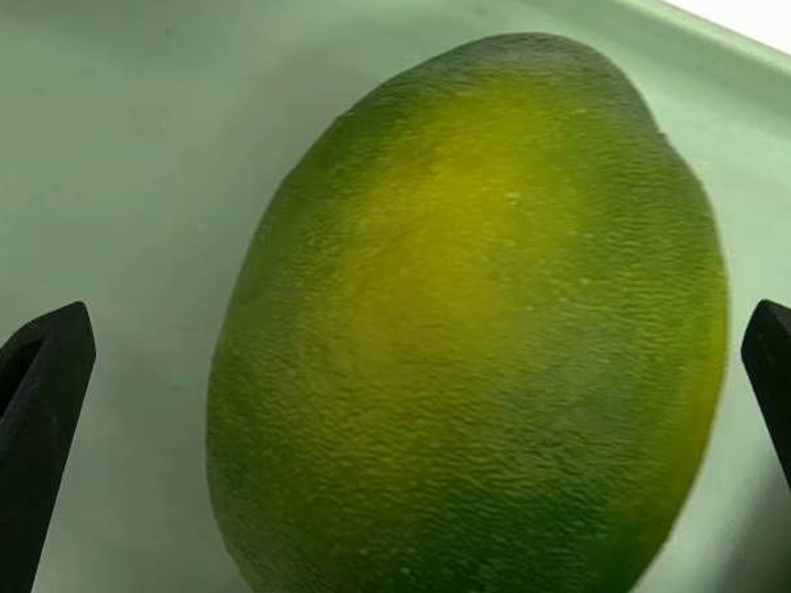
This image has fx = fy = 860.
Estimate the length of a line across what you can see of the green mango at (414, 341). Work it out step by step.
Real size ≈ 5.7 cm
Edge pixels: (236, 285), (709, 436)
Size in the image = √((709 − 236)² + (436 − 285)²) = 497 px
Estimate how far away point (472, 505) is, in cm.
9.0
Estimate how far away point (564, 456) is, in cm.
8.9
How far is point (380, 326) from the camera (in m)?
0.091
